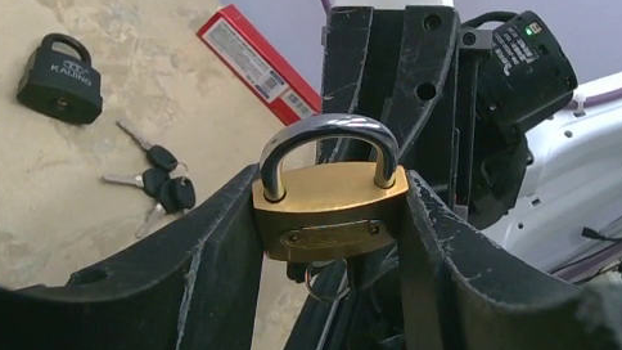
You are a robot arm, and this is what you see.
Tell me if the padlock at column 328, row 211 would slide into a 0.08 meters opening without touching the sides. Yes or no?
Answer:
Yes.
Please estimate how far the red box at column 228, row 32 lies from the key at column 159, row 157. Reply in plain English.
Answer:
The red box at column 228, row 32 and the key at column 159, row 157 are 0.233 meters apart.
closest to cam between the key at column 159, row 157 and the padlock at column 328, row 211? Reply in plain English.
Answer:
Of the padlock at column 328, row 211 and the key at column 159, row 157, the one nearer the lens is the padlock.
